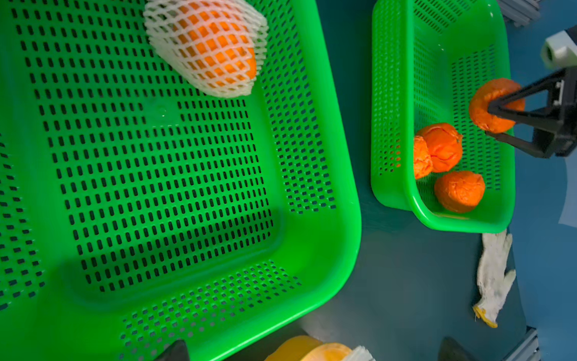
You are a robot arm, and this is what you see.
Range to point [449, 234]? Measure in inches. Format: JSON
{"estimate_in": 17.2}

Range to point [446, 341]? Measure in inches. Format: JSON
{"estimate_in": 3.4}

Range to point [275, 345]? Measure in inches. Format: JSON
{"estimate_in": 11.0}

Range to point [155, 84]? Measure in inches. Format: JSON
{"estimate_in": 10.0}

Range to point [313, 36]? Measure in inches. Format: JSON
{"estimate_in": 8.8}

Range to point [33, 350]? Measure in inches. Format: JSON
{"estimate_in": 6.4}

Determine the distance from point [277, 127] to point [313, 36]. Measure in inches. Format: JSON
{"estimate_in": 3.5}

